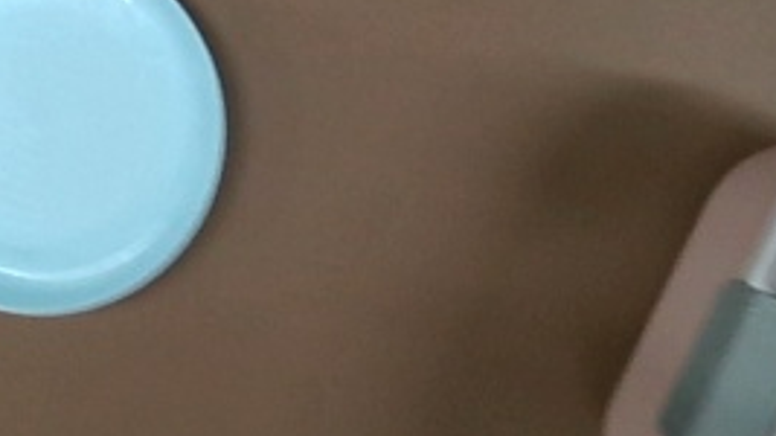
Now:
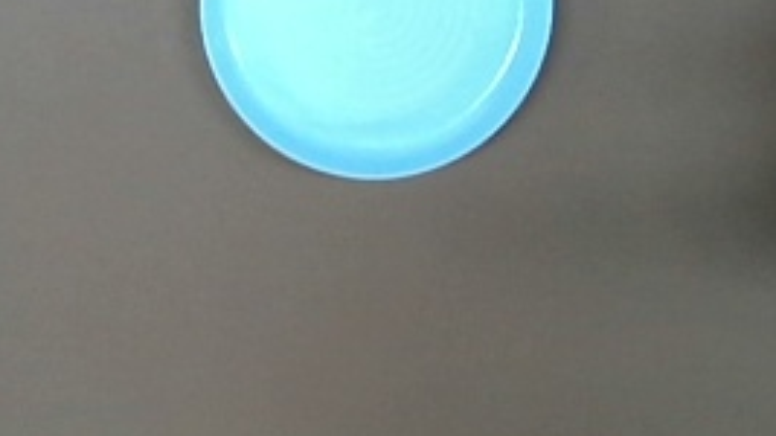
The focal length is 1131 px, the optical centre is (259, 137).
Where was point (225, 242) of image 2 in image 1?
out of view
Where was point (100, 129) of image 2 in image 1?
out of view
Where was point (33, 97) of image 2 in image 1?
out of view
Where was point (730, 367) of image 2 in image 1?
out of view
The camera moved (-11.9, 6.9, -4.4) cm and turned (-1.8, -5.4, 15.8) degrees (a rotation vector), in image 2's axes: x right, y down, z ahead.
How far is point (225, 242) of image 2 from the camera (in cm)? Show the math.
In image 1: out of view, so can't triangulate
Estimated depth ≈ 64.5 cm
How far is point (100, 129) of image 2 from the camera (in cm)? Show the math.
In image 1: out of view, so can't triangulate
Estimated depth ≈ 64.1 cm
